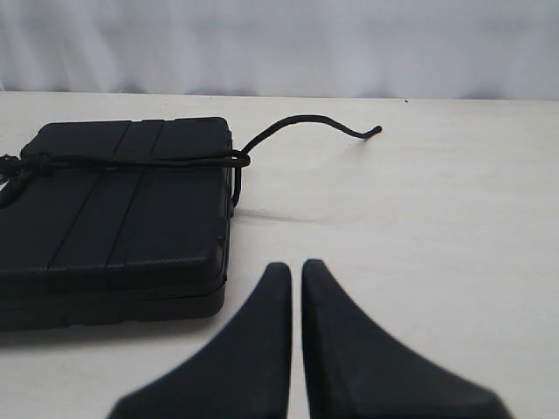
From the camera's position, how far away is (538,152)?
0.561m

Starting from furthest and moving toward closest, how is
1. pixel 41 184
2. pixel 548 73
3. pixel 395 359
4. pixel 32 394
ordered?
pixel 548 73 > pixel 41 184 > pixel 32 394 > pixel 395 359

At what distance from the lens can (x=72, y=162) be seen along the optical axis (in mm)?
408

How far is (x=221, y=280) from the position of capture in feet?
1.065

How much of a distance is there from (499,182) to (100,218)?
16.84 inches

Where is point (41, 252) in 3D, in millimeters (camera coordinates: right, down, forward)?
(-169, 43, 310)

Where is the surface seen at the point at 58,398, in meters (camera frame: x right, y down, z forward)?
(-0.145, 0.137, 0.287)

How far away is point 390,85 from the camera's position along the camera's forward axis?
27.73 inches

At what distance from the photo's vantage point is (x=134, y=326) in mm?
335

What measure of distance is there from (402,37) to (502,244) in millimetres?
380

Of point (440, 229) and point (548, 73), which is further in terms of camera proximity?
point (548, 73)

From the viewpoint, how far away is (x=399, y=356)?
0.069 meters

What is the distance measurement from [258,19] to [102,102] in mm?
282

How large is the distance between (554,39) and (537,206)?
33.6cm

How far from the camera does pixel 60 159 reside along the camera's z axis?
16.08 inches

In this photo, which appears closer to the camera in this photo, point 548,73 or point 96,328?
point 96,328

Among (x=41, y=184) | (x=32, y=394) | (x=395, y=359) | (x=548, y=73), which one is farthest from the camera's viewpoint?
(x=548, y=73)

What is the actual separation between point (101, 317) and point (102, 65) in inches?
20.58

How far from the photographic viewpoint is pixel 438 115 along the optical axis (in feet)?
2.149

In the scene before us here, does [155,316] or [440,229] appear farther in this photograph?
[440,229]

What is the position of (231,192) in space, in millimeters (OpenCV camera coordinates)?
(-47, 0, 428)

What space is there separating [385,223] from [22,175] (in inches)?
13.61

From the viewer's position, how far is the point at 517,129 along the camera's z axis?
0.617m
